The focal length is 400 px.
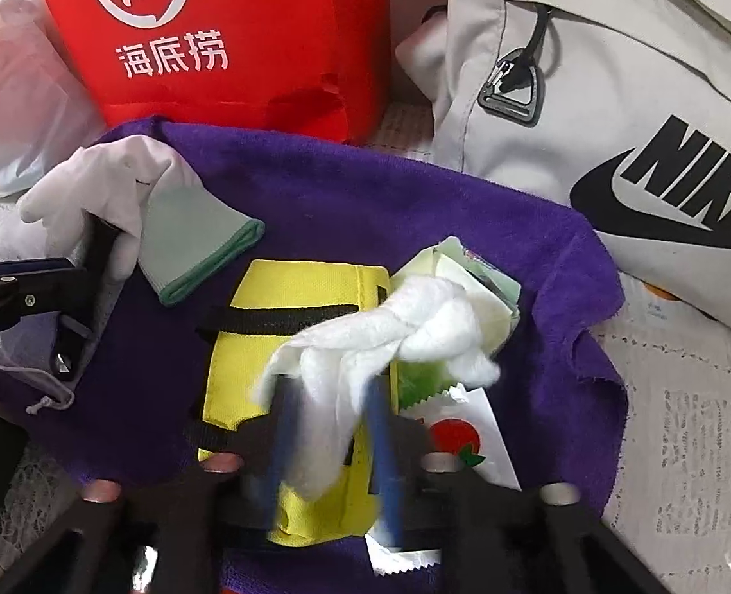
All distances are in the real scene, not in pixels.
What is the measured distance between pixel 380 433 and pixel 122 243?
0.171m

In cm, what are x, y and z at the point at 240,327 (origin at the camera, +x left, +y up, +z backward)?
(4.9, -1.2, -15.0)

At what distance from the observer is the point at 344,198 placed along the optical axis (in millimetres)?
223

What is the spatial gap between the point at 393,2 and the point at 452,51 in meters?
0.104

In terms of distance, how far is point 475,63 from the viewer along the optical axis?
17.9 centimetres

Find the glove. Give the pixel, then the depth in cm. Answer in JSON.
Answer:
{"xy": [98, 191], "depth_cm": 17.0}

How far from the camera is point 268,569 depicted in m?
0.109

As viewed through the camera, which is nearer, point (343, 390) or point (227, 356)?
point (343, 390)

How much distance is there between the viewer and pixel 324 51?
17.8 cm

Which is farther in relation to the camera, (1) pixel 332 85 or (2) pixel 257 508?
(1) pixel 332 85

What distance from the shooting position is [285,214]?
8.90 inches

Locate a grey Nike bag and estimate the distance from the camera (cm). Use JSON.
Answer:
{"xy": [644, 120], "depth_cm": 13.7}

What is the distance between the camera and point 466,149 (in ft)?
0.660

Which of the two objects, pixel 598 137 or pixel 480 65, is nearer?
pixel 598 137

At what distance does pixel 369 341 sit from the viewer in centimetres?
12.5

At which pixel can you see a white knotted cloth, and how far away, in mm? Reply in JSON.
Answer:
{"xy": [387, 338], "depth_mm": 126}

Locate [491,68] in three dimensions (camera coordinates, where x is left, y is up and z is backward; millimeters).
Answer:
(-68, 117, -173)

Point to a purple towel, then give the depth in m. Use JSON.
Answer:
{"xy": [387, 210], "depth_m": 0.217}

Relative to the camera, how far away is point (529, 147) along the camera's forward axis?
0.579ft

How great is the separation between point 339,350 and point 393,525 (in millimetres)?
62

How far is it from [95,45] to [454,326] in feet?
0.967
